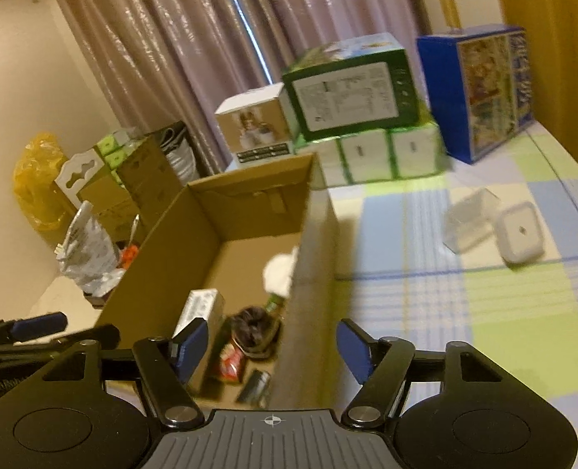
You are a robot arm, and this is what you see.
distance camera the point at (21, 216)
1177 millimeters.

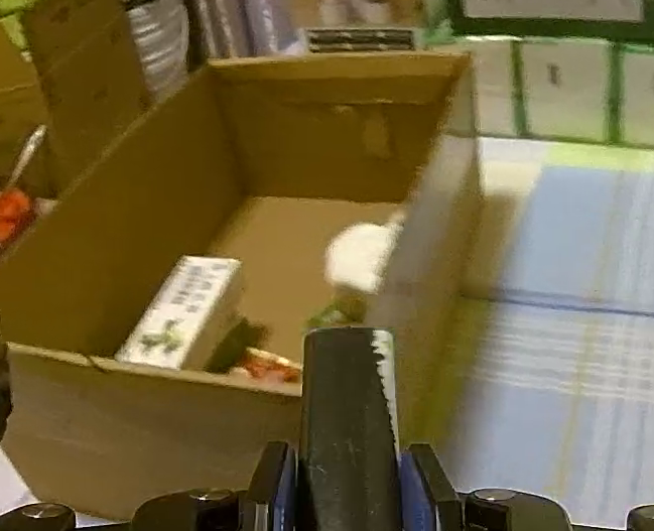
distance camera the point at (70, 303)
445 millimeters.

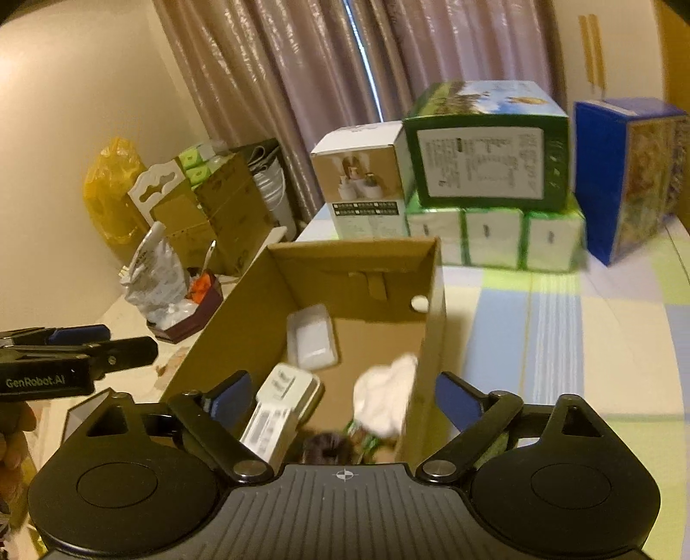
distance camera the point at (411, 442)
199 millimeters.

